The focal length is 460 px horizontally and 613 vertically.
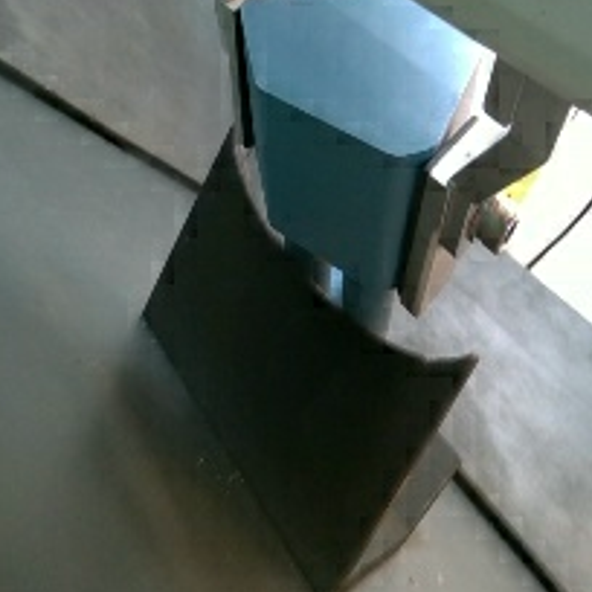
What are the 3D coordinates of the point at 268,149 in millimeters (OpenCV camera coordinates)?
(-10, -42, 171)

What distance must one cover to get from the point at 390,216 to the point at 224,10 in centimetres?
9.1

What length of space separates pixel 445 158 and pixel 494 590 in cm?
18.9

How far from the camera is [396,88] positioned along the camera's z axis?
0.526 ft

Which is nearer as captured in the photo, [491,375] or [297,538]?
[297,538]

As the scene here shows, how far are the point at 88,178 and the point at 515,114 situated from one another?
250 mm

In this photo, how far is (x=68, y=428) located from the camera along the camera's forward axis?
0.411 ft

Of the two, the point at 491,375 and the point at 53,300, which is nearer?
the point at 53,300

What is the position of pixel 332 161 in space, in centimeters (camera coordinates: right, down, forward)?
(1.3, -3.5, 15.7)

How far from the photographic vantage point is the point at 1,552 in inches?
3.54

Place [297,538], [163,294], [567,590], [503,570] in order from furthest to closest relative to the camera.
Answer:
[567,590], [503,570], [163,294], [297,538]

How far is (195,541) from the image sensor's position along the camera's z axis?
0.126 metres

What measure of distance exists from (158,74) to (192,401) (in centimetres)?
32.1

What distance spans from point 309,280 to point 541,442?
28.0 cm

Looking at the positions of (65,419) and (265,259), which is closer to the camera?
(65,419)

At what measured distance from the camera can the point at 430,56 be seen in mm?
170

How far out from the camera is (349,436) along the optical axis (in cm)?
14.7

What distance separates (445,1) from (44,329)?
0.138m

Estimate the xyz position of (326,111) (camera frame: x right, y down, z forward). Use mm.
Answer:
(10, -46, 151)

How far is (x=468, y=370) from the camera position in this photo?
13.1cm

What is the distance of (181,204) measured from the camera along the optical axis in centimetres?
39.2

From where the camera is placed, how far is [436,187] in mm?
145

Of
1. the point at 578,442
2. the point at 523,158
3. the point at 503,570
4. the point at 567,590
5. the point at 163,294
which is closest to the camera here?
the point at 523,158
